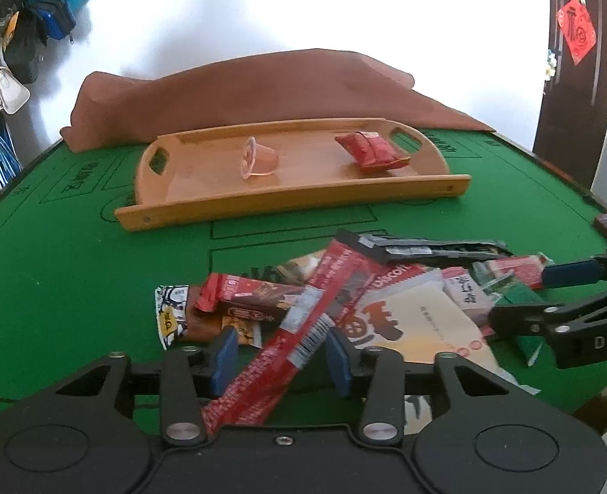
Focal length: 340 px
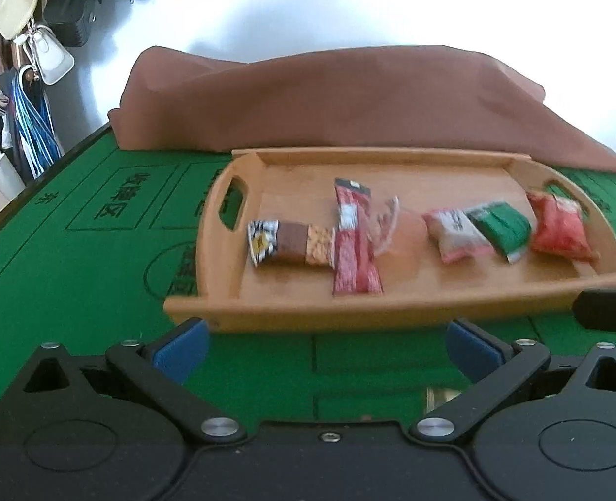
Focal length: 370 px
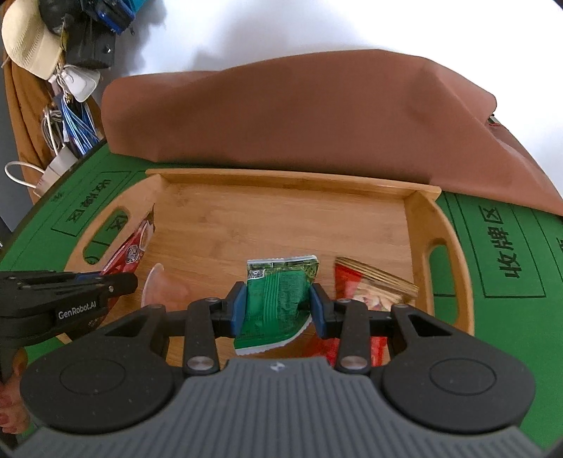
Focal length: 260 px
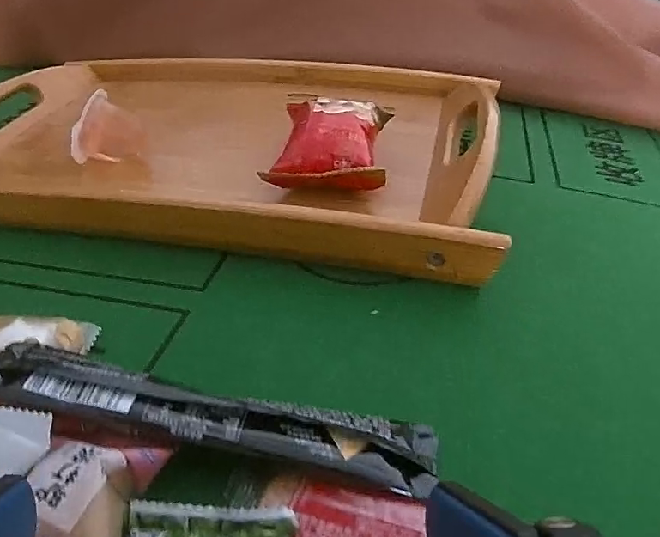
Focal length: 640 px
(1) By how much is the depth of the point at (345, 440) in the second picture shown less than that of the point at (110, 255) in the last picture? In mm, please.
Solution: 247
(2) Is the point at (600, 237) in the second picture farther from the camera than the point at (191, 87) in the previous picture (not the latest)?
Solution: nope
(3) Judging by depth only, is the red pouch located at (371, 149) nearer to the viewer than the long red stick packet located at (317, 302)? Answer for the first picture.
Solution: nope
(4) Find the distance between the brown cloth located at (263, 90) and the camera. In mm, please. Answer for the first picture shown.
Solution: 567
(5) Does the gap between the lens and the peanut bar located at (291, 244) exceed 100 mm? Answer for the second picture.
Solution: yep
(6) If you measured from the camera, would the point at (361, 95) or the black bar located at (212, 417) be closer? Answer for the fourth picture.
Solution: black bar located at (212, 417)
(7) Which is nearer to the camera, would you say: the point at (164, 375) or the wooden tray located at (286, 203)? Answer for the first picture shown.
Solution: point at (164, 375)
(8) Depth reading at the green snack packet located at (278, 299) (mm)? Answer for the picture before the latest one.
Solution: 136
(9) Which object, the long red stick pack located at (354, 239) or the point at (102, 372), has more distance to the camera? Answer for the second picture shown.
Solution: long red stick pack located at (354, 239)
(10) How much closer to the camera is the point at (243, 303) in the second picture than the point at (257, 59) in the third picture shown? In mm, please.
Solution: 474
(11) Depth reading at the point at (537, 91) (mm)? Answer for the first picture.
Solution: 1103
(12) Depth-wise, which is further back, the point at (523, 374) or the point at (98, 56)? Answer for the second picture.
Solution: point at (98, 56)
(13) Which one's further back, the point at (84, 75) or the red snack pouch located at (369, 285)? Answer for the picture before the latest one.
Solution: point at (84, 75)
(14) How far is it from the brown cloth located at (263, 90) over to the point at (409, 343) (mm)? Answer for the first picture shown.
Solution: 539
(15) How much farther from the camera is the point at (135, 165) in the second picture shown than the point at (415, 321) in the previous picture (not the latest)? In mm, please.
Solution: 386
